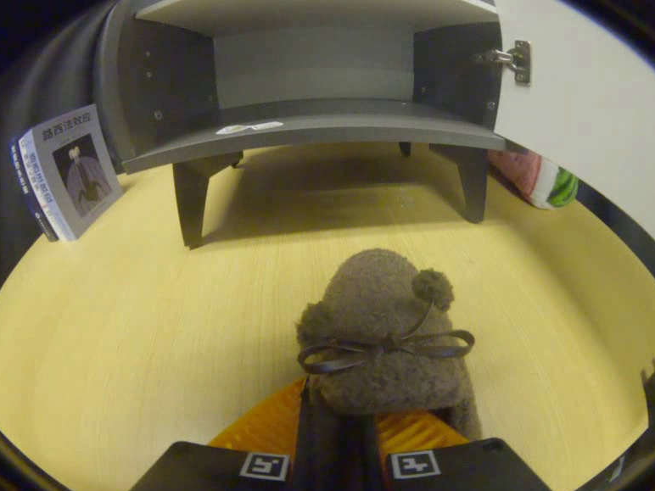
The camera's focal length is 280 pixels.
From where the picture was taken, the point at (247,231) is about 29.8 centimetres away.
The depth of the table @ (129,333) is 19.0 centimetres.
The distance between the camera and the point at (510,305) comes out to 20.2 centimetres.
The distance between the lens and the small white sticker @ (238,128) is 21.4 centimetres.
The fuzzy brown shoe @ (380,333) appears at a camera distance of 11.6 centimetres.
Taking depth into account, the shoe cabinet @ (311,128) and the table @ (129,333) are 25.0 centimetres apart.
